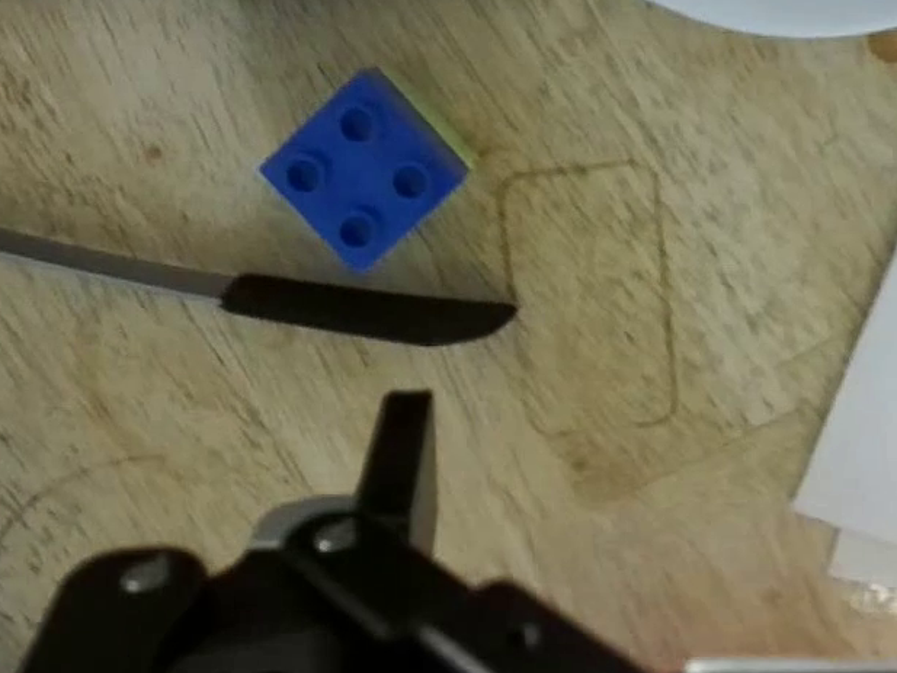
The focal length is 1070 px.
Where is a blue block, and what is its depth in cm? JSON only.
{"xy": [368, 167], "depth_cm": 22.7}
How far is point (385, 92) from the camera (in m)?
0.23
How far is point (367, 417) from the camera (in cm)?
28.7
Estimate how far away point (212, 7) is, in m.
0.26
